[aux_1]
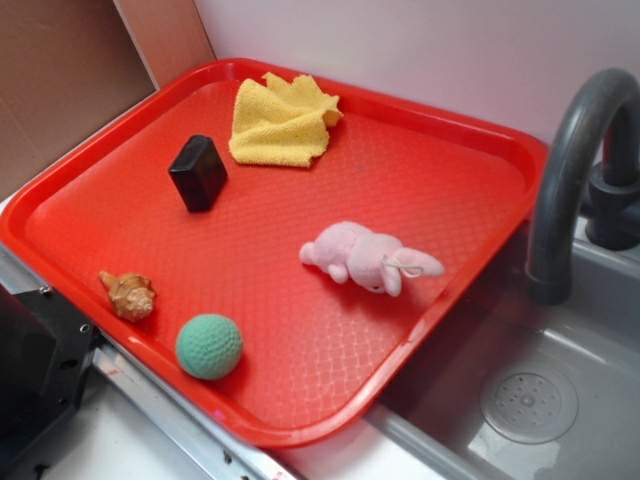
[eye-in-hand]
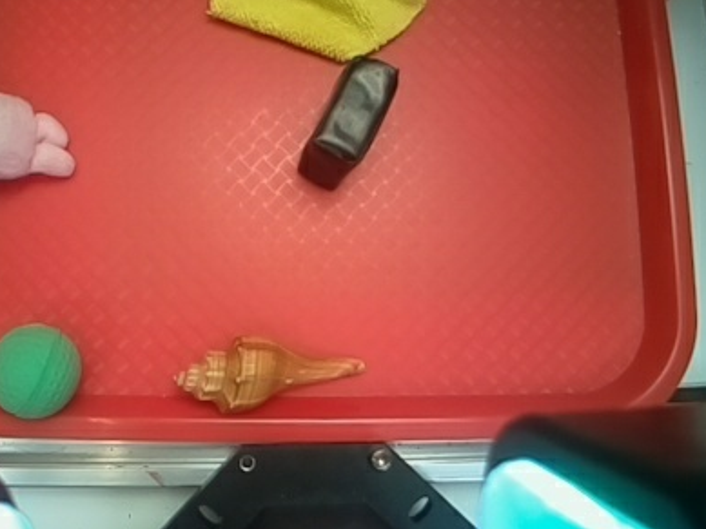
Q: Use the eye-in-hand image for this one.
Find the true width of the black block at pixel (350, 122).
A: Approximately 2.4 cm
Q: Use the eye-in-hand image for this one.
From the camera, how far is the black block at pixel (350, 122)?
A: Approximately 25.6 cm
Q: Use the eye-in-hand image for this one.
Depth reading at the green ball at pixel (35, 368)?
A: Approximately 24.9 cm
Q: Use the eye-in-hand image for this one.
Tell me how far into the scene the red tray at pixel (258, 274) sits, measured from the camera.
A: Approximately 28.4 cm
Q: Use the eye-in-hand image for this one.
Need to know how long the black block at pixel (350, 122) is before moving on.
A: Approximately 6.2 cm
